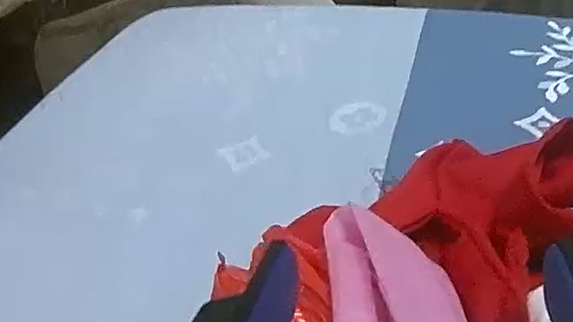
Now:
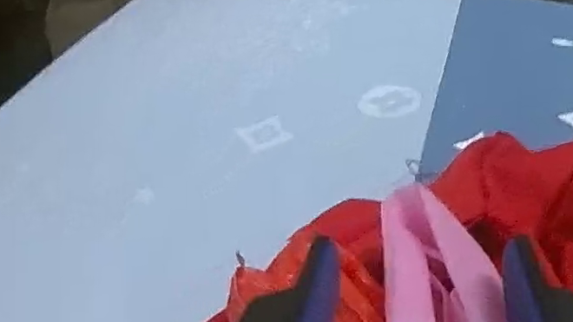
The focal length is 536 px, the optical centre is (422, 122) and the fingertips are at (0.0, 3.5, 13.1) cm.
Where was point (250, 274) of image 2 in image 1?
[231, 270]
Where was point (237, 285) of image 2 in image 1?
[219, 278]
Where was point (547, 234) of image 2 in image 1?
[494, 228]
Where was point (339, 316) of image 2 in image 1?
[304, 298]
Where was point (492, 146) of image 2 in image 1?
[447, 152]
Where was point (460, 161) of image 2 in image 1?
[417, 168]
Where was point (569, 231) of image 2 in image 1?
[513, 225]
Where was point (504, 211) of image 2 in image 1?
[456, 209]
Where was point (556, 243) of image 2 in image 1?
[502, 235]
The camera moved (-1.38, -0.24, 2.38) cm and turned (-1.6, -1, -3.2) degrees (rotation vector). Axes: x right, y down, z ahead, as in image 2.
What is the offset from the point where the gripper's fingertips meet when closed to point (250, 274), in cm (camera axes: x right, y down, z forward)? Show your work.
In image 1: (231, 270)
Lens distortion: large, but it mostly cancels out here
Without the rotation = (231, 270) rotated by (1.6, 1, 3.2) degrees = (235, 243)
Disparity in y = 243 - 274 = -31 px
Pixels from centre = 243 - 122 = 121 px
Depth = (focal length × move down - pixels from centre × move ahead) / disparity = (536 × (-0.24) - 121 × 2.38) / (-31) = (-128.64 - 287.98) / (-31) = -416.62 / (-31) = 13.4 cm
Right of the camera ≈ -4.6 cm
Down from the camera ≈ 4.1 cm
From the fingertips = (right, down, depth) - fingertips = (-4.6, 4.1, 13.4) - (0.0, 3.5, 13.1) = (-4.6, 0.6, 0.3) cm
Between the fingers? maybe
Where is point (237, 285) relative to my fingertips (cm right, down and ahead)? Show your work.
In image 1: (219, 278)
Lens distortion: large, but it mostly cancels out here
Without the rotation = (219, 278) rotated by (1.6, 1, 3.2) degrees = (223, 250)
Disparity in y = 250 - 285 = -35 px
Pixels from centre = 250 - 122 = 128 px
Depth = (focal length × move down - pixels from centre × move ahead) / disparity = (536 × (-0.24) - 128 × 2.38) / (-35) = (-128.64 - 304.64) / (-35) = -433.28 / (-35) = 12.4 cm
Right of the camera ≈ -4.6 cm
Down from the camera ≈ 4.1 cm
From the fingertips = (right, down, depth) - fingertips = (-4.6, 4.1, 12.4) - (0.0, 3.5, 13.1) = (-4.6, 0.6, -0.7) cm
Between the fingers? maybe
